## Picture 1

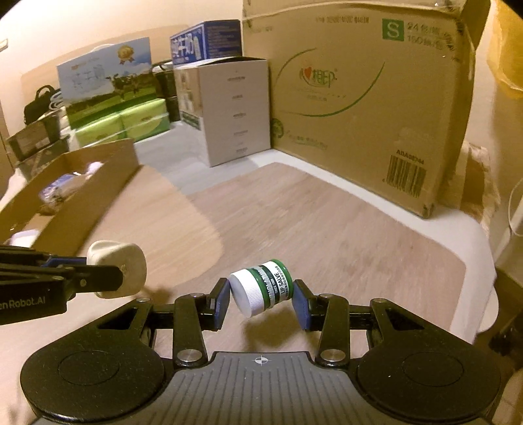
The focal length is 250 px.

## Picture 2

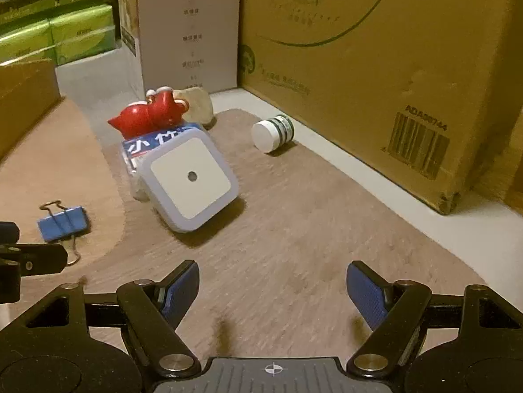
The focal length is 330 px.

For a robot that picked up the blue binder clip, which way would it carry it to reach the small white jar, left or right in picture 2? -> right
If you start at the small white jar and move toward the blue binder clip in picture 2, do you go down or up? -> down
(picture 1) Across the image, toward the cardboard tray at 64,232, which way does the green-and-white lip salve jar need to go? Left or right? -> left
